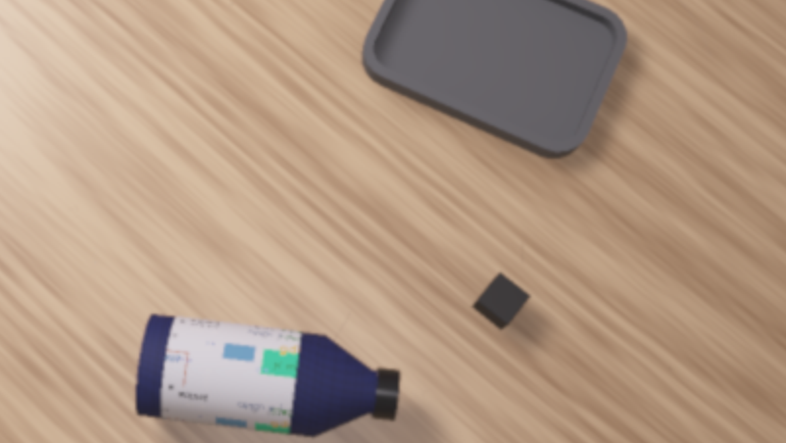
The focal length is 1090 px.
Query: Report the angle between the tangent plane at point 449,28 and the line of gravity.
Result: ~90 degrees
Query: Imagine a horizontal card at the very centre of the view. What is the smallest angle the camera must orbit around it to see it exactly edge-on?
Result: ~75 degrees
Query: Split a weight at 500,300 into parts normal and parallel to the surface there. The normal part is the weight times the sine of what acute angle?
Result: ~89 degrees
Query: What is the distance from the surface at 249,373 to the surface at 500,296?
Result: ~6 in
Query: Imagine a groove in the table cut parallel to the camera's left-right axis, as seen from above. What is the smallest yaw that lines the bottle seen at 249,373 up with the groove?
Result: ~6 degrees
